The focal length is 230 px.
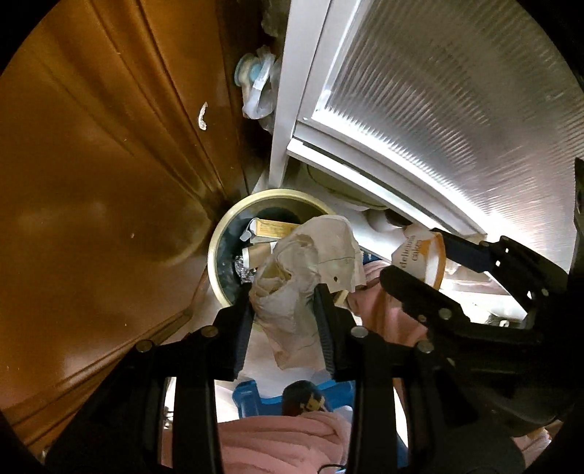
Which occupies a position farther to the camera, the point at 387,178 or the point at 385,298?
the point at 385,298

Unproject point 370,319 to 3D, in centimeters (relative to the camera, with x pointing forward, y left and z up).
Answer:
(47.8, -19.9, -22.3)

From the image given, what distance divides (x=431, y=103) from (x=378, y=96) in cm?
3.8

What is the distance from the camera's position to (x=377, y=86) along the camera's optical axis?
11.9cm

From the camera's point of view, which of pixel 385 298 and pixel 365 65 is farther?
pixel 385 298

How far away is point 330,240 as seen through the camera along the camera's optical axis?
13.9cm

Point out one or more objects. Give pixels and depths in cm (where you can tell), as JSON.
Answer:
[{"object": "crumpled white paper wad", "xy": [306, 269], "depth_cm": 12.7}, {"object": "cup", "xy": [419, 255]}, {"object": "brown wooden cabinet door", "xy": [91, 182]}, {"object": "round cream trash bin", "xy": [215, 240]}]

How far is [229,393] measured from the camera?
1.709ft

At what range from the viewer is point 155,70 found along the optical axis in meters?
0.08

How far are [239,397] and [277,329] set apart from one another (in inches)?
23.08

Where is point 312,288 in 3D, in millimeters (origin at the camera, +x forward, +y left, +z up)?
(123, -14, -35)

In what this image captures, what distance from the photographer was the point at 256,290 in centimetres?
11.7

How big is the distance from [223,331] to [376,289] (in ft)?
1.67

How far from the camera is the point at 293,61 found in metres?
0.12

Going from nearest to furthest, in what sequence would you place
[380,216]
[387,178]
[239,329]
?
[239,329] < [387,178] < [380,216]

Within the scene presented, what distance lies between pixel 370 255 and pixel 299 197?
320 millimetres

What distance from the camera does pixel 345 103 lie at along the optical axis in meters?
0.15

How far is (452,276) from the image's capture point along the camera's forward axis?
393mm
